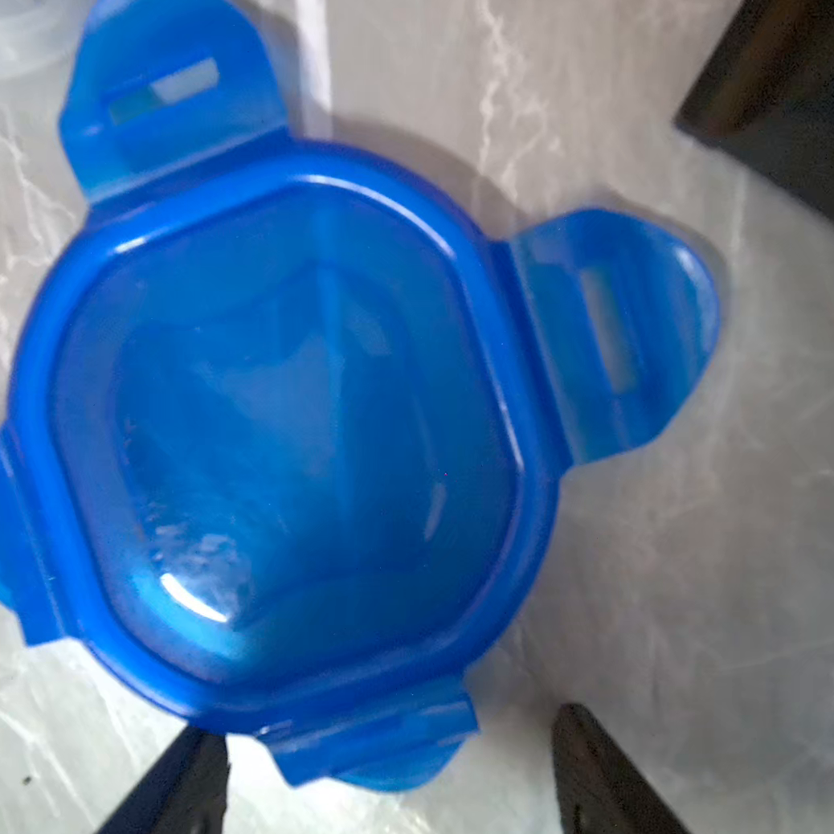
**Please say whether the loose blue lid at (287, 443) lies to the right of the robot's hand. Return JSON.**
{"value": false}

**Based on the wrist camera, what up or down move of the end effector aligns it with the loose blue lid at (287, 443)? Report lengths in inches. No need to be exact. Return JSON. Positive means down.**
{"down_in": -2}

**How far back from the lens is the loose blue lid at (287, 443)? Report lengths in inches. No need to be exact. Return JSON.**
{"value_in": 3}

